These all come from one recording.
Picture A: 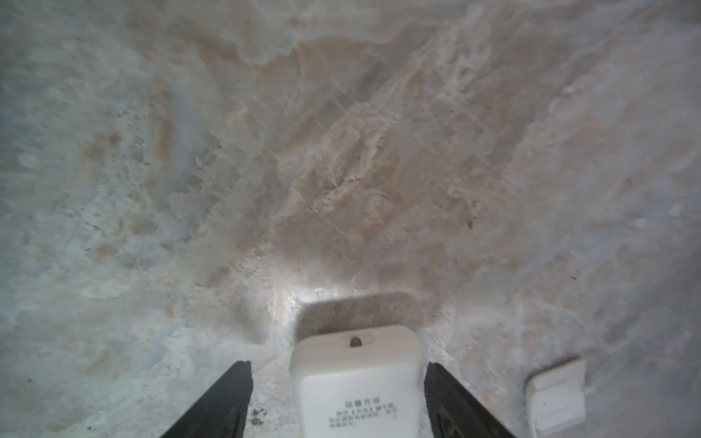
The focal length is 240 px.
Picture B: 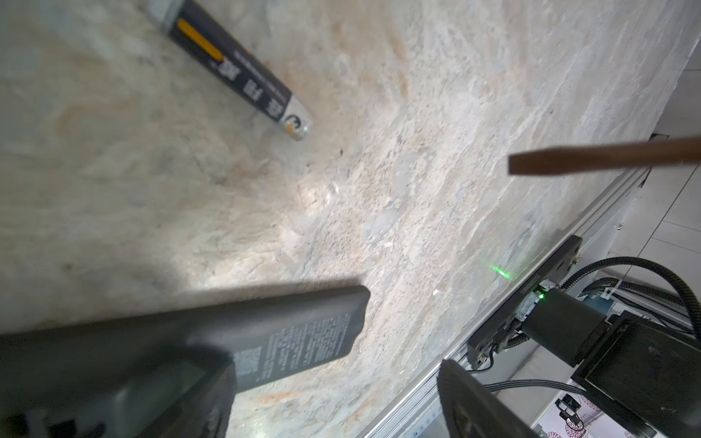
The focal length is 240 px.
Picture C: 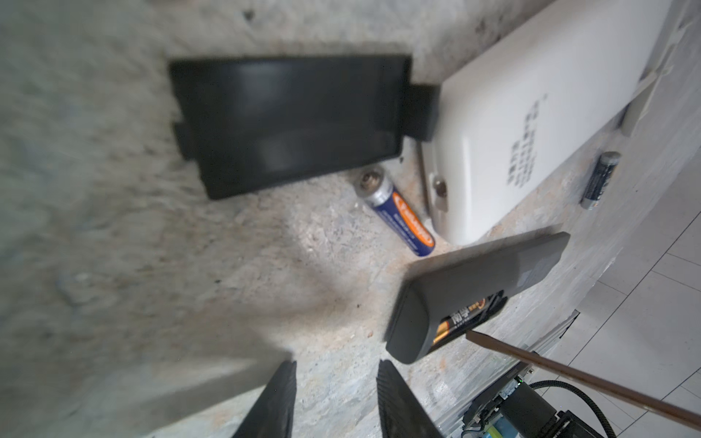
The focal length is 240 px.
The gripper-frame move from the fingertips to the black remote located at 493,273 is 84 millimeters right, 11 millimeters up and 45 millimeters forward.
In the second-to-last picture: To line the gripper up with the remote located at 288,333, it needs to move 21 millimeters left.
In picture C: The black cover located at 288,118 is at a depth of 52 millimeters.
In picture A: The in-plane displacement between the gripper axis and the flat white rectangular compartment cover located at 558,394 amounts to 123 millimeters right and 48 millimeters down.
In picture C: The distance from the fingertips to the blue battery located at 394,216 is 61 millimeters.
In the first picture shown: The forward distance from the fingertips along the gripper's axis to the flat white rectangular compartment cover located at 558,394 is 21 millimeters.
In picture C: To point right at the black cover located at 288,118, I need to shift 10 millimeters left and 85 millimeters up.
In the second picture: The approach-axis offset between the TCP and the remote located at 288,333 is 16 millimeters.
